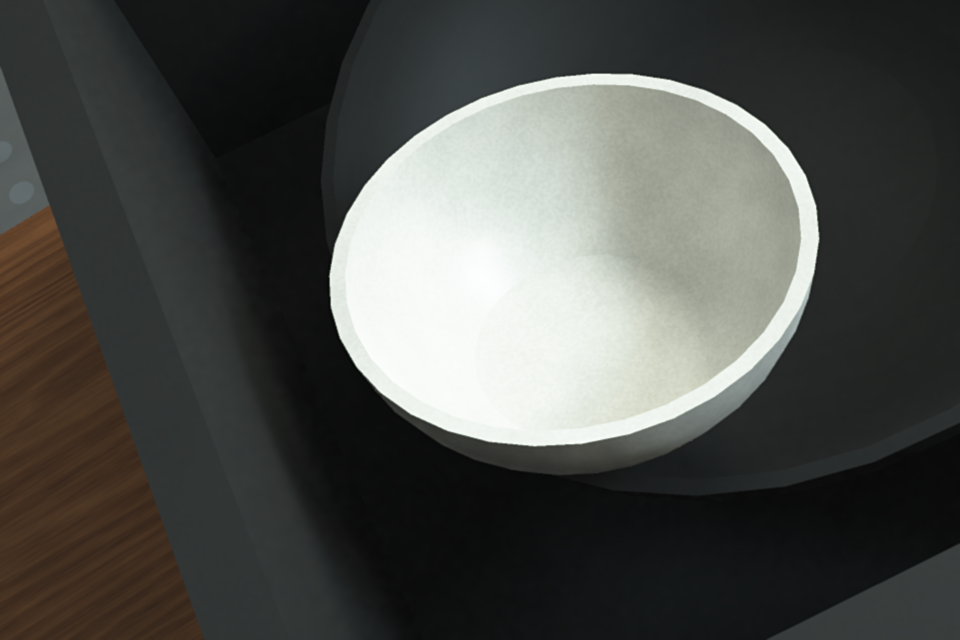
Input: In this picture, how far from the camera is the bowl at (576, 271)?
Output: approximately 31.7 cm
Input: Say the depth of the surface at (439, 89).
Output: approximately 36.7 cm
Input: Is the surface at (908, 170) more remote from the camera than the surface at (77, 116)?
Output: yes
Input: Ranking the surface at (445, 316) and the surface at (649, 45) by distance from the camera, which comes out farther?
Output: the surface at (649, 45)
